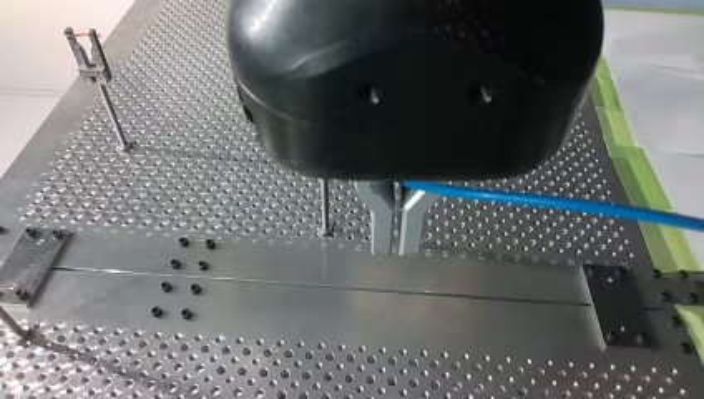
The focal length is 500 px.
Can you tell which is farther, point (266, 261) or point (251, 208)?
point (251, 208)

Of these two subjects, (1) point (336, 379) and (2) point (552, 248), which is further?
(2) point (552, 248)

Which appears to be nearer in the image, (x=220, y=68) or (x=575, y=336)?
(x=575, y=336)

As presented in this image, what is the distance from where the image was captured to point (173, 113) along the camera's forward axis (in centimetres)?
72.8

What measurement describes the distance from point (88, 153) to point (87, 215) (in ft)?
0.370

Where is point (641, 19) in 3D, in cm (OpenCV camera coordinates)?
(54.8, -36.7, 97.1)

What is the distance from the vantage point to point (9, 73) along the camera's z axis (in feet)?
5.938

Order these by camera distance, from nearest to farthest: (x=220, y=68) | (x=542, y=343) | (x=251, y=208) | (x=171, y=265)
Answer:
(x=542, y=343)
(x=171, y=265)
(x=251, y=208)
(x=220, y=68)

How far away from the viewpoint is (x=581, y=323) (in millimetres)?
517

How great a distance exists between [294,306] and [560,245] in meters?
0.311

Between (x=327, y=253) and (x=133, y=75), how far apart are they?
463 millimetres

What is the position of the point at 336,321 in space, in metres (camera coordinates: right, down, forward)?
(-0.020, 0.113, 0.511)

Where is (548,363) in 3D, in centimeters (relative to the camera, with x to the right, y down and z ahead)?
(18.5, 14.7, 48.7)

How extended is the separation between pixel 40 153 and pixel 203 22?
0.382m

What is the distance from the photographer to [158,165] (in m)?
0.657

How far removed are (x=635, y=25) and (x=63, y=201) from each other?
100.0 centimetres

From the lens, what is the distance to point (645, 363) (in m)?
0.487

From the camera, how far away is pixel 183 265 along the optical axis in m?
0.551

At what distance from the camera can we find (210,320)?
1.667 feet

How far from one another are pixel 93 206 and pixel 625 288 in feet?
1.999

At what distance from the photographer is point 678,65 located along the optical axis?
862 mm

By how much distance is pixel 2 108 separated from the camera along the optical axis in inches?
71.12

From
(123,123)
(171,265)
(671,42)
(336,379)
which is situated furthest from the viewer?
(671,42)
